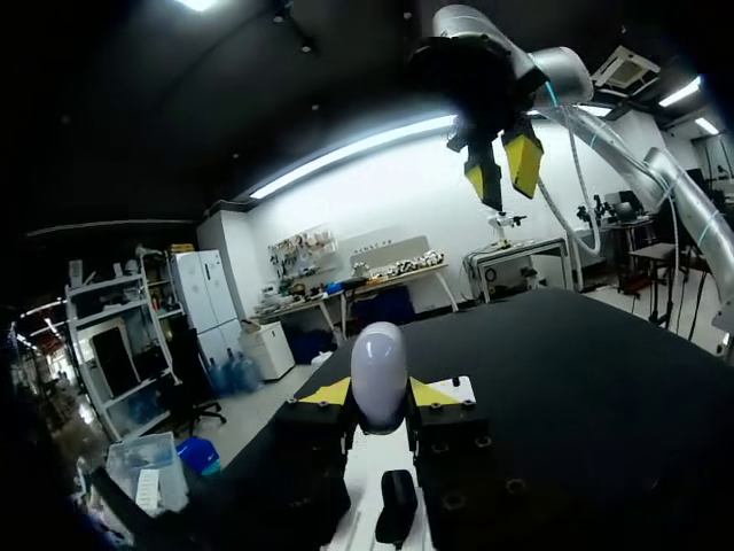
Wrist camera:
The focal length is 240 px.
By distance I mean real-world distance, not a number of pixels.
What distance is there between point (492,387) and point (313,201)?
3.54 m.
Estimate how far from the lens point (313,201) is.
3.31 m.
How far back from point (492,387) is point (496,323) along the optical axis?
0.22 m.
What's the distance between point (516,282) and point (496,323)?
2.69 m.
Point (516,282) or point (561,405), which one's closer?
Point (561,405).
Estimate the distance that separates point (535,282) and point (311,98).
3.65 m.
